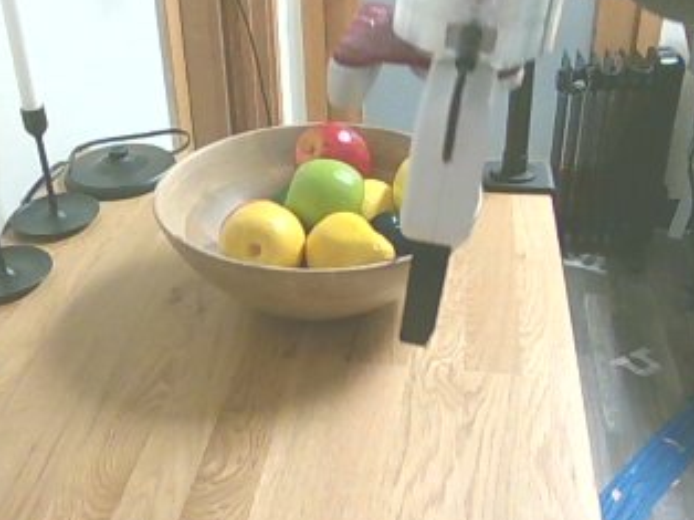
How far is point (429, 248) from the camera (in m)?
0.481
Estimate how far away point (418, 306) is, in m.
0.510
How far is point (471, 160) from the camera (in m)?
0.409
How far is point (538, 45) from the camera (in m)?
0.444
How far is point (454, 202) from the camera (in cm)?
41.9
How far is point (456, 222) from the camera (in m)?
0.423
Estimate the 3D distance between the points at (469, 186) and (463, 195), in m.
0.005
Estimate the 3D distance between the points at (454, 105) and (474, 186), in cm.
4.4
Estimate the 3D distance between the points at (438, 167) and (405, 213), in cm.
2.9
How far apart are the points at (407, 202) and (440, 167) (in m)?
0.024
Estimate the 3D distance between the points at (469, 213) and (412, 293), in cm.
9.7
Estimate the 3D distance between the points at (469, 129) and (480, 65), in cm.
5.2
